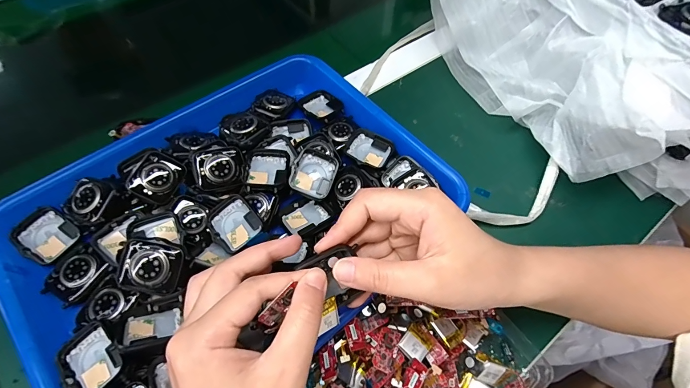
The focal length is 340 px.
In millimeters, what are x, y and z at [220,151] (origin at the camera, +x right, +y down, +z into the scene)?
(-105, -35, 287)

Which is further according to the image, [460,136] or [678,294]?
[460,136]

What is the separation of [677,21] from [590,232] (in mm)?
184

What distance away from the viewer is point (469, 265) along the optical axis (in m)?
0.194

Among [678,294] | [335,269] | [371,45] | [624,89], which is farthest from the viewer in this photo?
[371,45]

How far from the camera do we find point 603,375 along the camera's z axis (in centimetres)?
62.1

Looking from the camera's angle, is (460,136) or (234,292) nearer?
(234,292)

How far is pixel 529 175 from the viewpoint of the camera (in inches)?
13.69

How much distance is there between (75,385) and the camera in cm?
21.4

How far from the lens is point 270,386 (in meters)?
0.156

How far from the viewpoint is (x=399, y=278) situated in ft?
0.619

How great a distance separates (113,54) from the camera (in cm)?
93.3

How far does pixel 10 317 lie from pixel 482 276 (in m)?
0.304

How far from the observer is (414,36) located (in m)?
0.449

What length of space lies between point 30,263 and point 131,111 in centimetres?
90.2

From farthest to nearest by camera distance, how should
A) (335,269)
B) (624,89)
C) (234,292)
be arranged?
(624,89) → (335,269) → (234,292)

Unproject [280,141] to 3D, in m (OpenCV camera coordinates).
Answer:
(-0.059, -0.048, 0.311)

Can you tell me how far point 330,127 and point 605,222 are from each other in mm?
278

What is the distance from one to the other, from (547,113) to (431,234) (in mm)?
250

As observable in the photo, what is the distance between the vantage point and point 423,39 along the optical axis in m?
0.443

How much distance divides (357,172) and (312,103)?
0.111m

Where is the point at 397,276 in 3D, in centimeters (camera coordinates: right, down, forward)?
(2.9, 4.6, 18.9)

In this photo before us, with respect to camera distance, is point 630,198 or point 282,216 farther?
point 630,198
